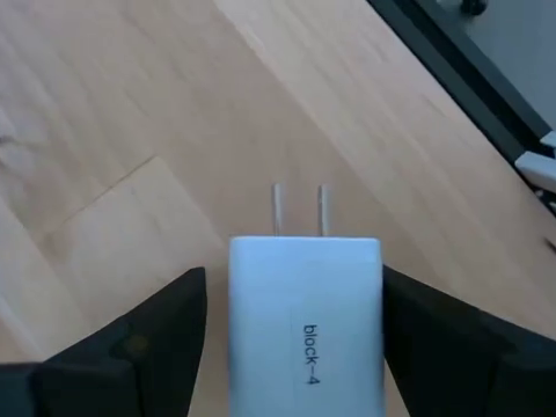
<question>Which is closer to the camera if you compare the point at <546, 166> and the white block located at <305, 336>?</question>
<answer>the white block located at <305, 336></answer>
